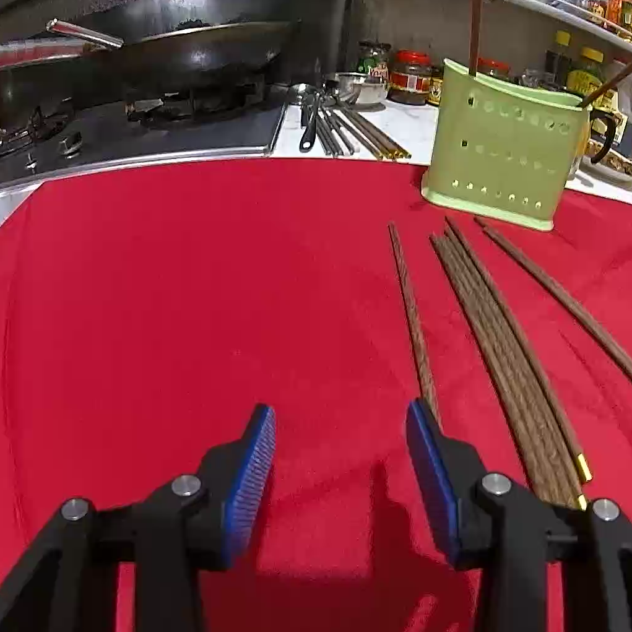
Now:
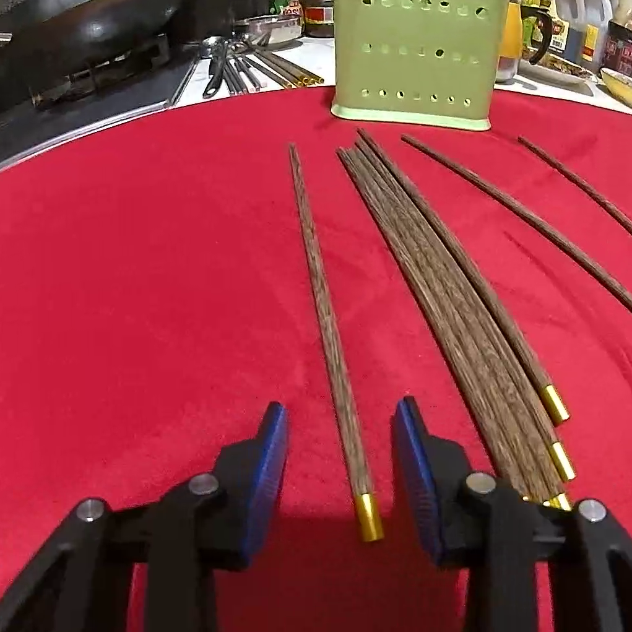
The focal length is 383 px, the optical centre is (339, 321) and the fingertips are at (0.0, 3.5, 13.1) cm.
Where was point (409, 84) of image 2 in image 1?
[493, 182]
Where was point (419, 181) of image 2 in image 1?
[497, 277]
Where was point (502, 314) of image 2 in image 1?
[552, 397]
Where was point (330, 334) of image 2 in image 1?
[430, 399]
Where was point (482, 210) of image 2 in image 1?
[544, 308]
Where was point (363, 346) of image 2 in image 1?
[451, 413]
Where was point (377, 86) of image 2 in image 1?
[467, 180]
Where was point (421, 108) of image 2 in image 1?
[499, 204]
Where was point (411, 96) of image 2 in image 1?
[493, 193]
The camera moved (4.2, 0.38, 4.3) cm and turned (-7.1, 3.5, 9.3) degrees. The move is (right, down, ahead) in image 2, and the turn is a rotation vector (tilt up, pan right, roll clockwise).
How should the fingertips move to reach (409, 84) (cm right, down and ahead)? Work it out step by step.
Match in image 1: (493, 182)
Lens distortion: too large to triangulate
Estimated depth ≈ 26.2 cm
Right of the camera ≈ 5.7 cm
Down from the camera ≈ -19.1 cm
From the fingertips = (right, down, depth) - fingertips = (5.7, -19.1, 26.2) - (0.0, 3.5, 13.1) = (5.7, -22.6, 13.1) cm
Would closing now pinch that exact spot? no
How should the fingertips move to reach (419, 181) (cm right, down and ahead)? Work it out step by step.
Match in image 1: (497, 277)
Lens distortion: too large to triangulate
Estimated depth ≈ 22.6 cm
Right of the camera ≈ 5.1 cm
Down from the camera ≈ -8.8 cm
From the fingertips = (right, down, depth) - fingertips = (5.1, -8.8, 22.6) - (0.0, 3.5, 13.1) = (5.1, -12.3, 9.5) cm
Would closing now pinch that exact spot? no
